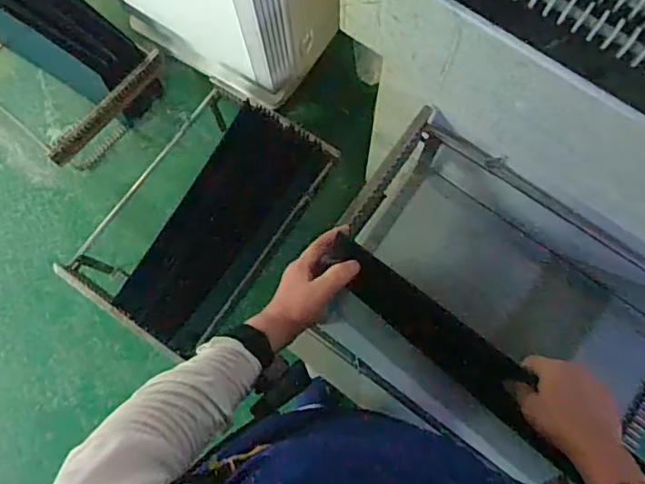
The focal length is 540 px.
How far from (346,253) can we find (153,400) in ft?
0.912

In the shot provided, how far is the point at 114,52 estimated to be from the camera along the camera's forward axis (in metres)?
1.567

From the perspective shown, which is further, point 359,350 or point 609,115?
point 359,350

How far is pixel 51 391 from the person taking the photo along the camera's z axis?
1.559m

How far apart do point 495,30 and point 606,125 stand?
6.92 inches

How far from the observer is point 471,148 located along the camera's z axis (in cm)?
91.7

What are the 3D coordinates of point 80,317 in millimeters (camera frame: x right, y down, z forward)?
(-722, 221, 1628)

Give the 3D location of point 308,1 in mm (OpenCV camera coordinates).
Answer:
(-41, -686, 1480)

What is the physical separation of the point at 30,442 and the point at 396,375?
3.657 ft

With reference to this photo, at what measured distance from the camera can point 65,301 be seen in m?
1.637

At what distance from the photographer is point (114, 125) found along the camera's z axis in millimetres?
1718

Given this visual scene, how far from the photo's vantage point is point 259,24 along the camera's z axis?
1.258 metres

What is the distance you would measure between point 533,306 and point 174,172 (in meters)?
1.140

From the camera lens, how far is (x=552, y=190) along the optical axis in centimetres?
87.1

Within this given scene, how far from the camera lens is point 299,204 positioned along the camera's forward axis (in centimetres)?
151.0

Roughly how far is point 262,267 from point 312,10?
0.761 metres

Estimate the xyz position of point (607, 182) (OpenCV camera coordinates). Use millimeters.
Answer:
(402, -86, 766)

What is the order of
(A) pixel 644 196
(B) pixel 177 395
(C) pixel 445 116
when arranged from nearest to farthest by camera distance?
(B) pixel 177 395, (A) pixel 644 196, (C) pixel 445 116

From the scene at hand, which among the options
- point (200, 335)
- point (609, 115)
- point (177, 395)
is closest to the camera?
point (177, 395)

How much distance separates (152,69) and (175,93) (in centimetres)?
10.5

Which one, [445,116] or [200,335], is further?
[200,335]

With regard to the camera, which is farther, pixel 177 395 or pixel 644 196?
pixel 644 196

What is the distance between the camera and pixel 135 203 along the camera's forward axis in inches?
66.93
